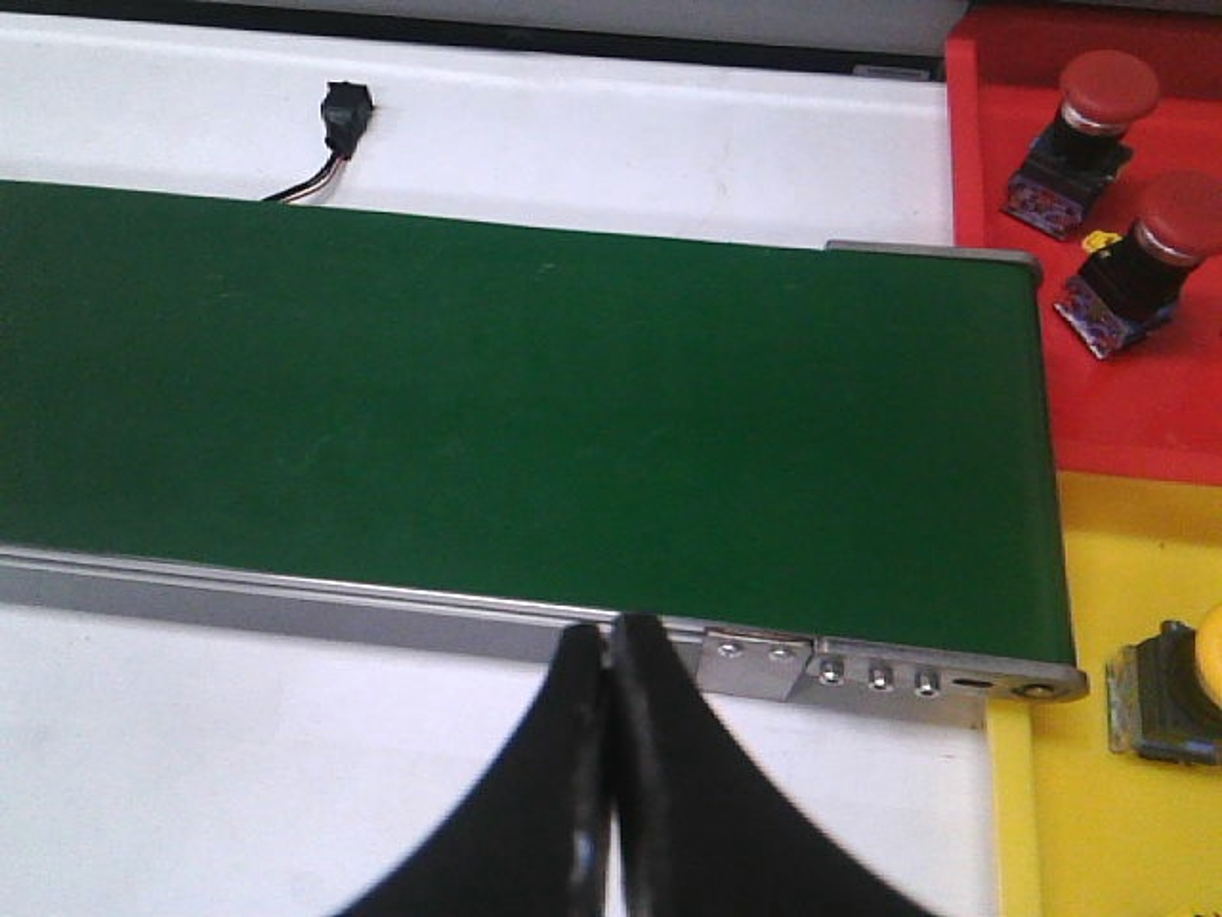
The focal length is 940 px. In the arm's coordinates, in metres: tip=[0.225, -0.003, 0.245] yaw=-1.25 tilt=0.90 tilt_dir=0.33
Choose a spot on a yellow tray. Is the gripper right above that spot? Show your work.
Yellow tray: pixel (1104, 831)
Where the gripper would land: (642, 867)
Gap right in the image ≈ 0.156 m
Gap up in the image ≈ 0.016 m
Image right, in the arm's axes = (cos(yaw), sin(yaw)) = (cos(-1.25), sin(-1.25)) = (0.315, -0.949)
Image up, in the arm's axes = (-sin(yaw), cos(yaw)) = (0.949, 0.315)
Move = gap right * image right + gap up * image up = 0.156 * (0.315, -0.949) + 0.016 * (0.949, 0.315) = (0.064, -0.143) m
Target = tip + move = (0.225, -0.003) + (0.064, -0.143) = (0.289, -0.146) m
Length of the move = sqrt(0.064^2 + (-0.143)^2) = 0.157 m
Lined up (within 0.02 m)? 0.157 >= 0.02, so no
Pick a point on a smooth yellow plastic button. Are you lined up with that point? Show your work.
Smooth yellow plastic button: pixel (1211, 629)
Where the gripper would land: (642, 867)
Gap right in the image ≈ 0.169 m
Gap up in the image ≈ 0.060 m
Image right, in the arm's axes = (cos(yaw), sin(yaw)) = (cos(-1.25), sin(-1.25)) = (0.315, -0.949)
Image up, in the arm's axes = (-sin(yaw), cos(yaw)) = (0.949, 0.315)
Move = gap right * image right + gap up * image up = 0.169 * (0.315, -0.949) + 0.060 * (0.949, 0.315) = (0.110, -0.141) m
Target = tip + move = (0.225, -0.003) + (0.110, -0.141) = (0.335, -0.144) m
Length of the move = sqrt(0.110^2 + (-0.141)^2) = 0.179 m
Lined up (within 0.02 m)? 0.179 >= 0.02, so no
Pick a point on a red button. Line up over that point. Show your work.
Red button: pixel (1110, 86)
Where the gripper would land: (642, 867)
Gap right in the image ≈ 0.197 m
Gap up in the image ≈ 0.278 m
Image right, in the arm's axes = (cos(yaw), sin(yaw)) = (cos(-1.25), sin(-1.25)) = (0.315, -0.949)
Image up, in the arm's axes = (-sin(yaw), cos(yaw)) = (0.949, 0.315)
Move = gap right * image right + gap up * image up = 0.197 * (0.315, -0.949) + 0.278 * (0.949, 0.315) = (0.326, -0.099) m
Target = tip + move = (0.225, -0.003) + (0.326, -0.099) = (0.551, -0.102) m
Length of the move = sqrt(0.326^2 + (-0.099)^2) = 0.341 m
Lined up to begin with (within 0.02 m)? 0.341 >= 0.02, so no
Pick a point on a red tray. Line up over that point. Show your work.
Red tray: pixel (1138, 415)
Where the gripper would land: (642, 867)
Gap right in the image ≈ 0.212 m
Gap up in the image ≈ 0.174 m
Image right, in the arm's axes = (cos(yaw), sin(yaw)) = (cos(-1.25), sin(-1.25)) = (0.315, -0.949)
Image up, in the arm's axes = (-sin(yaw), cos(yaw)) = (0.949, 0.315)
Move = gap right * image right + gap up * image up = 0.212 * (0.315, -0.949) + 0.174 * (0.949, 0.315) = (0.232, -0.146) m
Target = tip + move = (0.225, -0.003) + (0.232, -0.146) = (0.457, -0.149) m
Length of the move = sqrt(0.232^2 + (-0.146)^2) = 0.274 m
Lined up to begin with (within 0.02 m)? 0.274 >= 0.02, so no
